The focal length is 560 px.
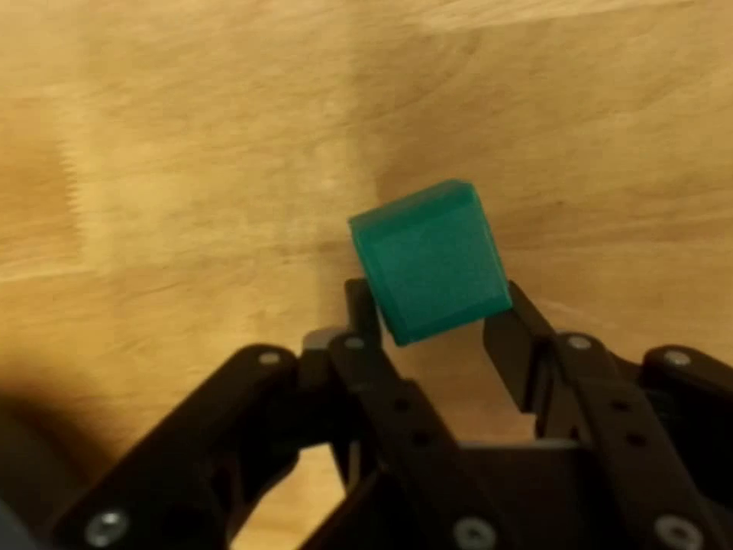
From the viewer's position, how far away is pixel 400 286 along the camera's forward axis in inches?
5.61

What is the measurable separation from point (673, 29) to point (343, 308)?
0.14m

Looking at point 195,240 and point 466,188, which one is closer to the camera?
point 466,188

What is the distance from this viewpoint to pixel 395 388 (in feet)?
0.33

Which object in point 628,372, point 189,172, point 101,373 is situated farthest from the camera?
point 101,373

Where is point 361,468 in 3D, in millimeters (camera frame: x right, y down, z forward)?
(-1, 36, 103)

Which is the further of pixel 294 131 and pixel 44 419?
pixel 44 419

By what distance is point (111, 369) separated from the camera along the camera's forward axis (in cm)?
23.5

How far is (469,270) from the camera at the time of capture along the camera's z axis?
0.466 ft

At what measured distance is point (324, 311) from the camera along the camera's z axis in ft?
0.71

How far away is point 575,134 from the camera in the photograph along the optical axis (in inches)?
7.65

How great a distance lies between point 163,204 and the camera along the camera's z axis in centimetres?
21.7

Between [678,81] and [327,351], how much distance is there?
14.9 cm

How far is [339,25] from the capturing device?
19.6 centimetres

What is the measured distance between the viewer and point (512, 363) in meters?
0.15

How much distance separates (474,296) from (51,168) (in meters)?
0.18

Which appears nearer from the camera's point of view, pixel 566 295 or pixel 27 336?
pixel 566 295

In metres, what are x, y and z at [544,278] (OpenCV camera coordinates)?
(0.064, 0.001, 0.205)

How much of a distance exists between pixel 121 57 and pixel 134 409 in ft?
0.47

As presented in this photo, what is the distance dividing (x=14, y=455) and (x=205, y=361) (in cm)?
7.6

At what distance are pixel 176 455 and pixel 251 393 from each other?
0.02 m

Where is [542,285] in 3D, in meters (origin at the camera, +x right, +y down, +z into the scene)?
(0.063, 0.004, 0.206)

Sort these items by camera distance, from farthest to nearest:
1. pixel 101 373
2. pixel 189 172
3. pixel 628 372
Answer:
pixel 101 373 → pixel 189 172 → pixel 628 372
